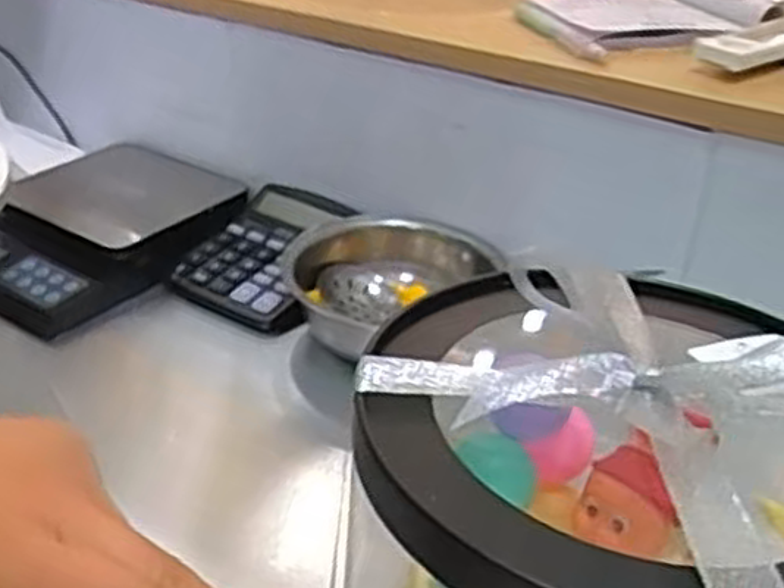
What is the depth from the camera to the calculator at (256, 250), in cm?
77.9
